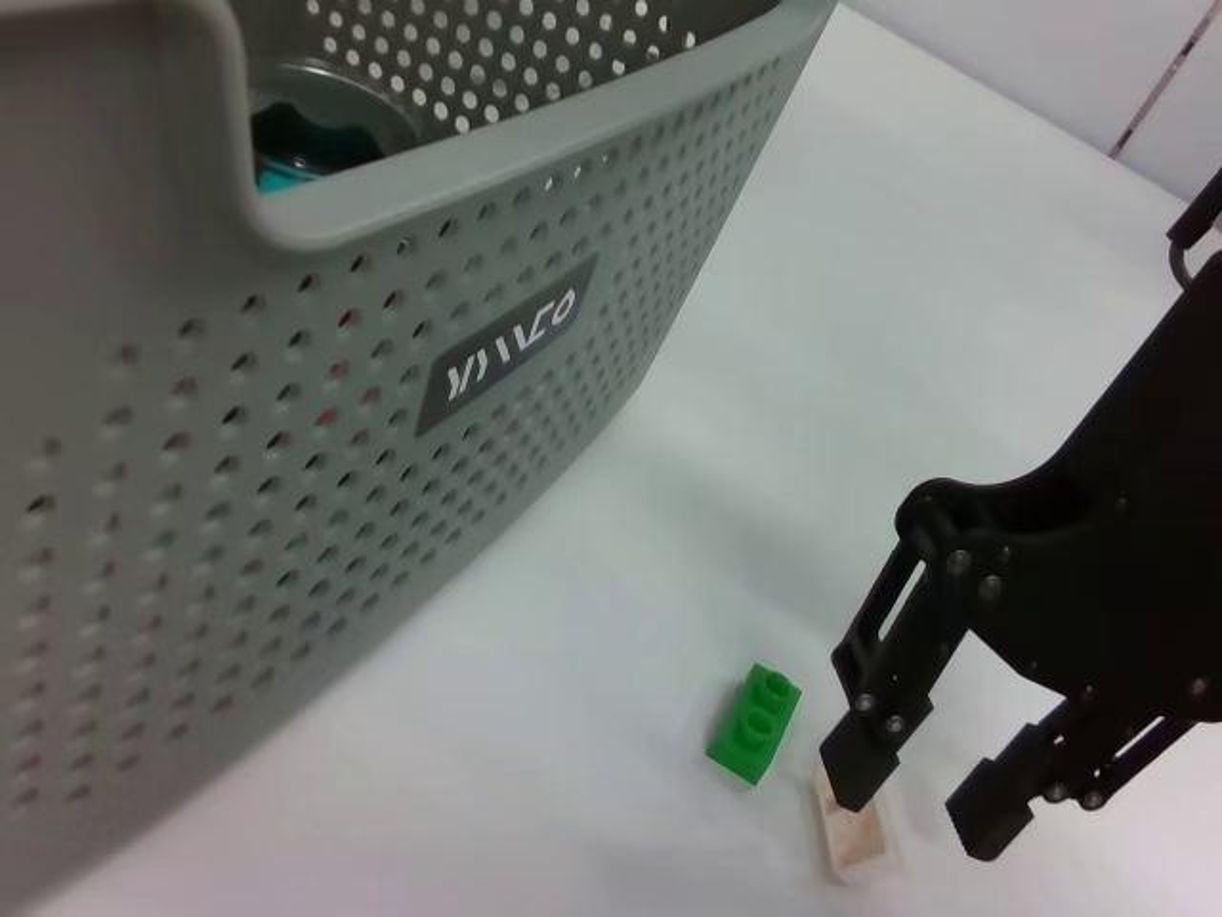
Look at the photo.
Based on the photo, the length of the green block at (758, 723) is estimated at 3.1 centimetres.
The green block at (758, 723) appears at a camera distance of 30.9 centimetres.
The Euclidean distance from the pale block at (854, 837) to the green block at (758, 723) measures 3.7 centimetres.
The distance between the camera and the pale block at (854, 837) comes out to 30.2 centimetres.
